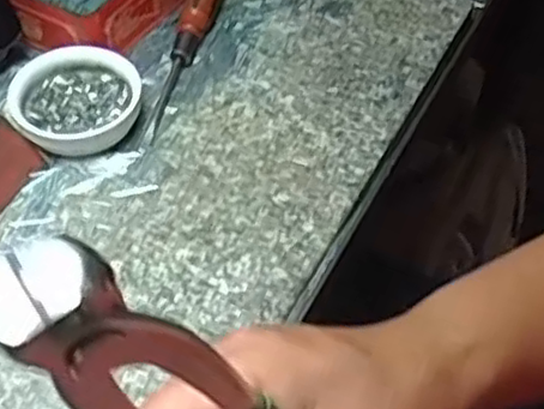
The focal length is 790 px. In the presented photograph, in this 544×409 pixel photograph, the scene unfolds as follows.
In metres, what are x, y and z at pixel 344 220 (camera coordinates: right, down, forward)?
(0.041, 0.009, 0.446)

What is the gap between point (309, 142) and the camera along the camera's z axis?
1.577ft

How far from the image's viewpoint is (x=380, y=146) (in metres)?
0.479

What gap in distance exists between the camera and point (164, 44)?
20.67 inches

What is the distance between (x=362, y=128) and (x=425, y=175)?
0.489 meters

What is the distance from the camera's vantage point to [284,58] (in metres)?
0.528

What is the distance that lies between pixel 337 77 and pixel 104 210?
17.7cm

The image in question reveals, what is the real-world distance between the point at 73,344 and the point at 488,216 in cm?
88.5

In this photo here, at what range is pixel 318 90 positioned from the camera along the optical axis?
508mm

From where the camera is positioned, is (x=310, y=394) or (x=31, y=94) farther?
(x=31, y=94)

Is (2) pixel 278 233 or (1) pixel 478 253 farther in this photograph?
(1) pixel 478 253

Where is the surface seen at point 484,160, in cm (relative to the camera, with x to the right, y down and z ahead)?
(26.4, -5.4, 95.6)

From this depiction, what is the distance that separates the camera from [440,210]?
98.5 centimetres

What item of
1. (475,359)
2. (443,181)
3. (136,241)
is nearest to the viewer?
(475,359)

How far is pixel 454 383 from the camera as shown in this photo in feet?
0.935

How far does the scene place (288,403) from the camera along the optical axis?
25.8 cm

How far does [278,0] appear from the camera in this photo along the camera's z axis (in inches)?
22.25

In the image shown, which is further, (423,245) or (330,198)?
(423,245)

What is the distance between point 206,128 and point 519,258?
21.2cm

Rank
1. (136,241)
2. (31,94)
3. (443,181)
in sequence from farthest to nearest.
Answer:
1. (443,181)
2. (31,94)
3. (136,241)

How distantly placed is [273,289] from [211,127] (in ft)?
0.398

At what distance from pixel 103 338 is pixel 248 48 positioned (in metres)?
0.384

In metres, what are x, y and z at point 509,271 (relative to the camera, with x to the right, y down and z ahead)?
(0.107, 0.030, 0.349)
